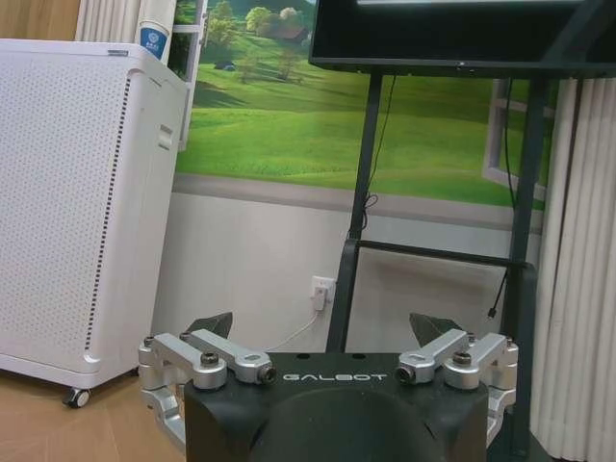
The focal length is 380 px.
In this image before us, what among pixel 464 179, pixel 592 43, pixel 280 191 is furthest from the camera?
pixel 280 191

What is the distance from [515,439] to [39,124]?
5.243 ft

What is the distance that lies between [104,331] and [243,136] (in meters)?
0.866

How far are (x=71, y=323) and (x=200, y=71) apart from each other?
3.542 ft

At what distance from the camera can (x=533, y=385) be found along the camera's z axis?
1.145 m

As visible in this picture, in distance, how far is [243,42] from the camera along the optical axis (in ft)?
5.015

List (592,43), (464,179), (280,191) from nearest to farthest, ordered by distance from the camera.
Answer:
1. (592,43)
2. (464,179)
3. (280,191)

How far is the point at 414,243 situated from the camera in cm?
136.6

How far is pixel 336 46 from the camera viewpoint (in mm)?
1211

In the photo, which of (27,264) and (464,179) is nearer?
(27,264)

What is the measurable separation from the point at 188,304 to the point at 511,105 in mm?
1429

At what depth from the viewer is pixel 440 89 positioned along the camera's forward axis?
1369mm

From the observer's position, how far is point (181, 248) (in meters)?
1.545

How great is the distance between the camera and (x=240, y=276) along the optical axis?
1.491 m

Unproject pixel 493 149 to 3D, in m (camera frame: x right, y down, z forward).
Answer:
(0.674, -0.298, 1.327)

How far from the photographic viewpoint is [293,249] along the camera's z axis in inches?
57.20

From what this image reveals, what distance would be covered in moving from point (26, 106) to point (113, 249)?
52.4 cm

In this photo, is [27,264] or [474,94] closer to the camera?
[27,264]

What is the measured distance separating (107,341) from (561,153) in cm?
150.6

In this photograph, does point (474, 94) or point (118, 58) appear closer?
point (118, 58)

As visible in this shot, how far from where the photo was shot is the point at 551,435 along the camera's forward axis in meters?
1.110

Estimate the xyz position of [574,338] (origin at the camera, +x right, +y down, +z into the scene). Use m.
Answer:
(0.811, 0.313, 1.116)

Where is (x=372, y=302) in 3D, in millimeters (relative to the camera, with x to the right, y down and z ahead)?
(257, 255, 1390)
